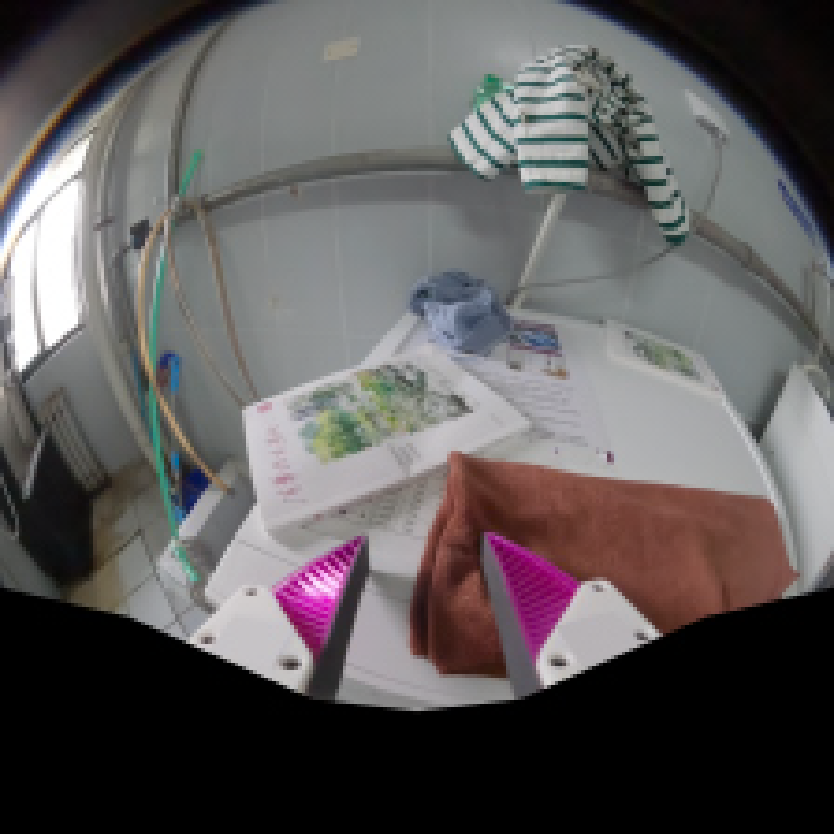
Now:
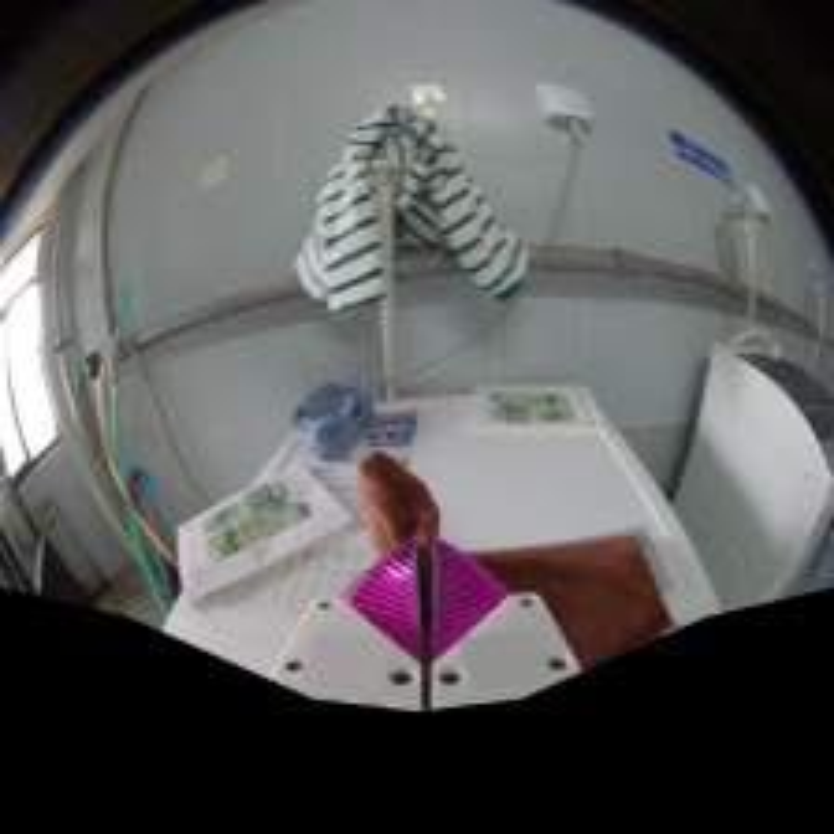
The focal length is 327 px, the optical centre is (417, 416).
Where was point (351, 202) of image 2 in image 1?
[562, 94]
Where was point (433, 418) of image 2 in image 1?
[573, 337]
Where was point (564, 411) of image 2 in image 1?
[692, 370]
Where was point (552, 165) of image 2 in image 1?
[701, 152]
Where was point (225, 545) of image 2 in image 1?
[338, 438]
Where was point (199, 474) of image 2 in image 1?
[246, 361]
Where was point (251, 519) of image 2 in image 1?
[377, 405]
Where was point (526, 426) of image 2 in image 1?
[665, 372]
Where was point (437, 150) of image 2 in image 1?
[635, 96]
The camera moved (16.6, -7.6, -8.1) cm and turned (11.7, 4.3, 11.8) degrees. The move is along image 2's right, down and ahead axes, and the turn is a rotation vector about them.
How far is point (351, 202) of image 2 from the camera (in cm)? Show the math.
Match in image 1: (562, 94)
Lens distortion: too large to triangulate
Estimated depth ≈ 35.6 cm
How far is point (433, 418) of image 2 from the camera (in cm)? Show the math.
Match in image 1: (573, 337)
Lens distortion: too large to triangulate
Estimated depth ≈ 59.4 cm
